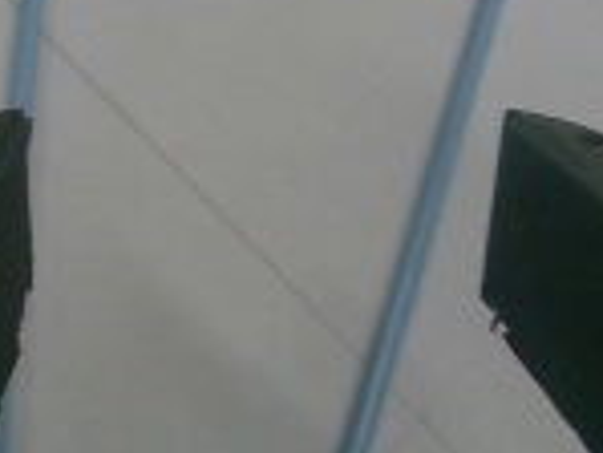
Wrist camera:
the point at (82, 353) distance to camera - 160mm
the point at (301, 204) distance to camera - 181mm
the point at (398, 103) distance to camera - 195mm
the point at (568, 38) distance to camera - 210mm
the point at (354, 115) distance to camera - 191mm
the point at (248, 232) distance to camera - 176mm
